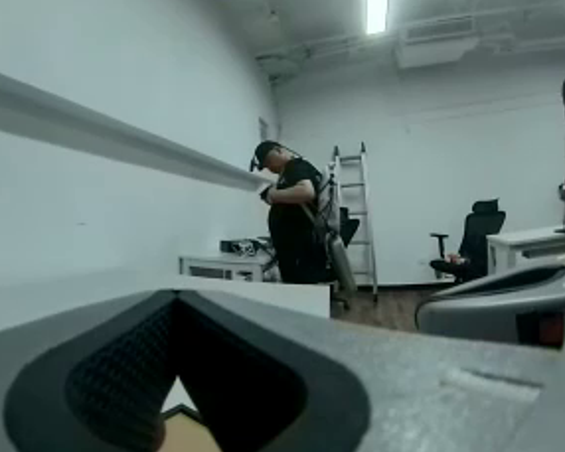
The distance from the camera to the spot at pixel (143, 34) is 1.28m.
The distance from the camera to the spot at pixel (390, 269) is 3.90m.
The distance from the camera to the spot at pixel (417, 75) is 3.78m.
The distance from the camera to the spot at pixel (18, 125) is 0.75m.
